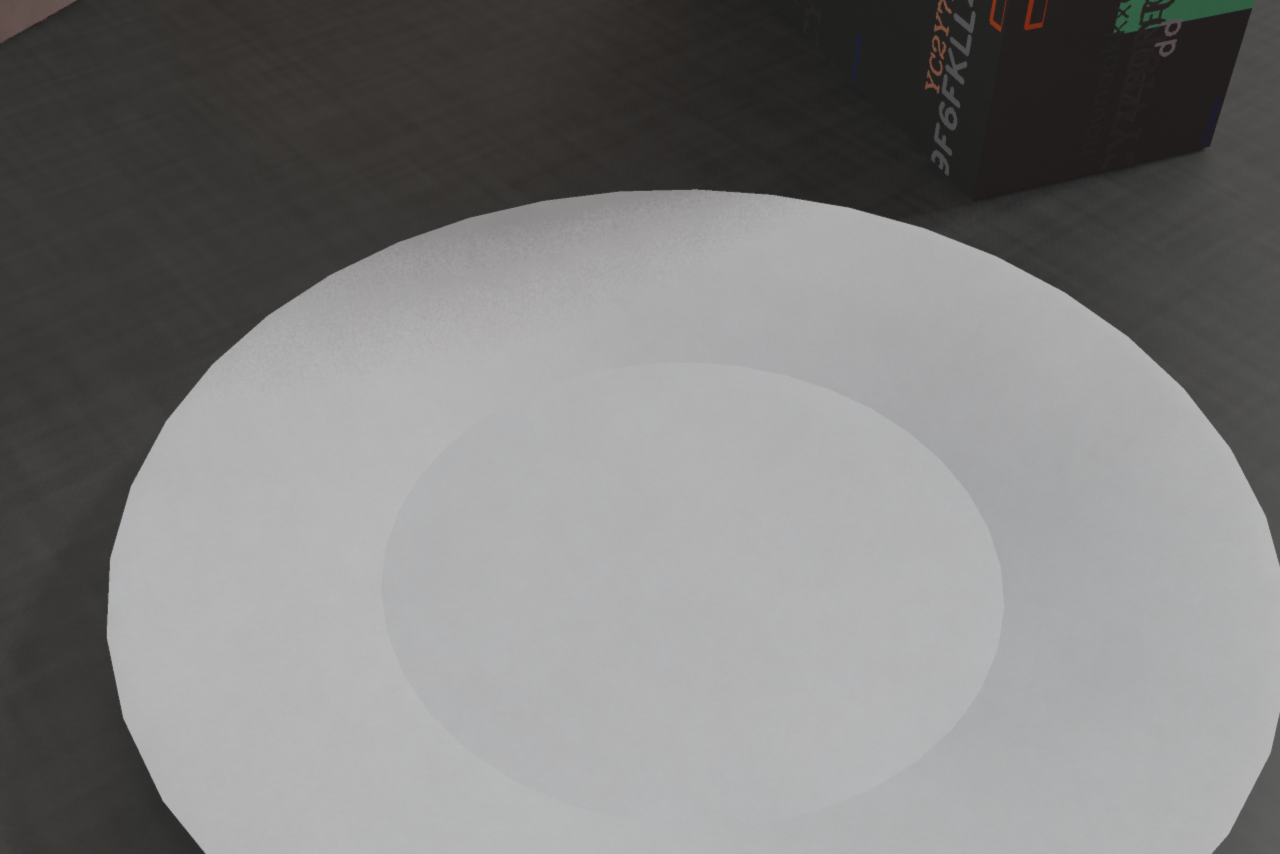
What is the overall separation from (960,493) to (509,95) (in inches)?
6.04

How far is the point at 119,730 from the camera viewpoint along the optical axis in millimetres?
202

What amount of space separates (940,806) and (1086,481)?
0.06 meters

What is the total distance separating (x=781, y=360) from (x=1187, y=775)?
0.10 metres

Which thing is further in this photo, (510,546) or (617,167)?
(617,167)

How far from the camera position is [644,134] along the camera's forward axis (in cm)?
31.9

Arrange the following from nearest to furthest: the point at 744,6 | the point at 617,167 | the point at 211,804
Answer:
1. the point at 211,804
2. the point at 617,167
3. the point at 744,6

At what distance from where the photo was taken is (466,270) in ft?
0.85

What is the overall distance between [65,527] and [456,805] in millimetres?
88

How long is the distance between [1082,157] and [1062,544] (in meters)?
0.12

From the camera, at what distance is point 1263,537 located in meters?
0.21

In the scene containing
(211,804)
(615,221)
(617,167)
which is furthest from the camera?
(617,167)

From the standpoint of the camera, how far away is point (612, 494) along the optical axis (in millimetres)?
230

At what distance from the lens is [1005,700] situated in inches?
7.83

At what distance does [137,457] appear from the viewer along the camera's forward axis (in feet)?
0.79

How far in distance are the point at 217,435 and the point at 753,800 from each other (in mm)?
99

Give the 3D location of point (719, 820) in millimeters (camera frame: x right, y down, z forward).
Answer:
(10, 50, 187)

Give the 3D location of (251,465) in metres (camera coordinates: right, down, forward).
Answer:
(-0.059, 0.006, 0.222)

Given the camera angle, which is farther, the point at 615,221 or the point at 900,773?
the point at 615,221

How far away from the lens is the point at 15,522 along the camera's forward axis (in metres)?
0.23

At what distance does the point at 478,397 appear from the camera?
245 mm

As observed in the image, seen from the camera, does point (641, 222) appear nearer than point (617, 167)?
Yes

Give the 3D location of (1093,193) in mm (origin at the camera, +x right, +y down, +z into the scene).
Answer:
(93, -48, 302)
